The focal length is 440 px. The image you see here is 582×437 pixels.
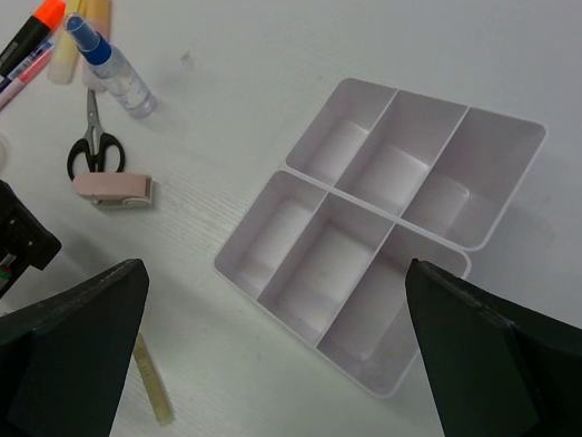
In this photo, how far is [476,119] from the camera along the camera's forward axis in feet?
0.992

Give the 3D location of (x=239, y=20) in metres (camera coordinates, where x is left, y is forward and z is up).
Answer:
(0.054, 0.457, 0.210)

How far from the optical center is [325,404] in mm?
366

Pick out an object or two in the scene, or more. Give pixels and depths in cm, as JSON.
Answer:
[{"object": "white six-compartment plastic organiser tray", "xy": [326, 254], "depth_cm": 39.0}, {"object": "pink eraser block", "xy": [112, 190], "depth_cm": 38.6}]

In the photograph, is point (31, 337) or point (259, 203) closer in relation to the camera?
point (31, 337)

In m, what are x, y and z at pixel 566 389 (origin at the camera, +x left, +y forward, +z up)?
(-0.042, 0.068, -0.026)

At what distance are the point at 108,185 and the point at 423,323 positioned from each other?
0.331 m

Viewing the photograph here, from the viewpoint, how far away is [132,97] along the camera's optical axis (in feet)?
1.327

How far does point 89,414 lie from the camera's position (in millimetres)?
105

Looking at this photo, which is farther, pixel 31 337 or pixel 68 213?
pixel 68 213

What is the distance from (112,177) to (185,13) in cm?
20.4

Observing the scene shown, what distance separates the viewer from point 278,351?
37.8 cm

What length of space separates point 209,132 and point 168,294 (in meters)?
0.161

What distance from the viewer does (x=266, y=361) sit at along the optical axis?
1.236ft

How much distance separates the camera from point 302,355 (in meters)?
0.376

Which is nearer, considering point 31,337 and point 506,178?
point 31,337

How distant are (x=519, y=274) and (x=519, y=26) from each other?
0.805 feet

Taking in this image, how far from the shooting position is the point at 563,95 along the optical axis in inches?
16.32
